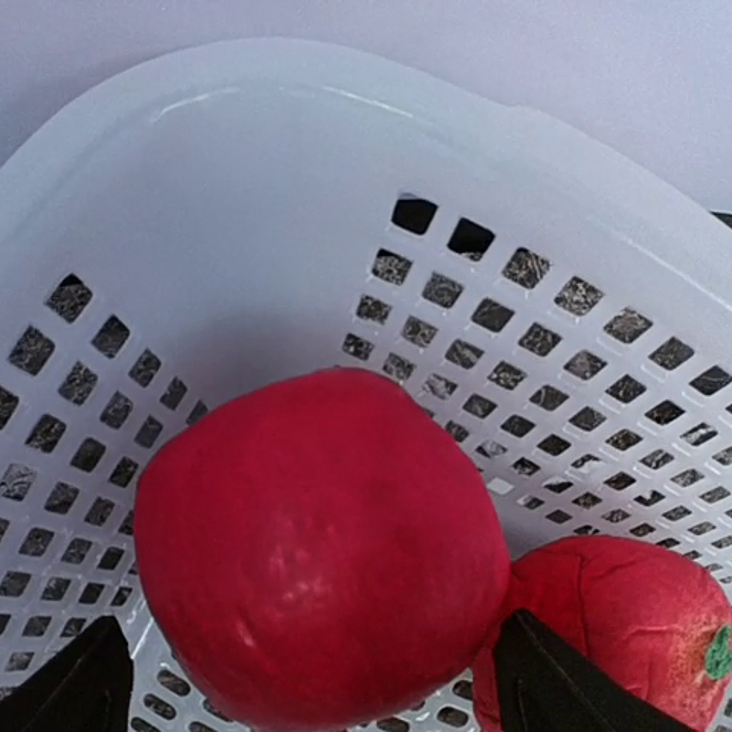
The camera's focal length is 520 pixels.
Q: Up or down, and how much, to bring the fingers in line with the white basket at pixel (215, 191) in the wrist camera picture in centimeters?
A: 8.0 centimeters up
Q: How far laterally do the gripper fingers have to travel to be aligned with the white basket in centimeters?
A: 1.7 centimeters left
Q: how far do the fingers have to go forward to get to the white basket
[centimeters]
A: 2.6 centimeters
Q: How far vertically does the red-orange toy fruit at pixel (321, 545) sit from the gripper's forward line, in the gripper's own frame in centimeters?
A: 3.5 centimeters up
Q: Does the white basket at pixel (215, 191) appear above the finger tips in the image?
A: yes
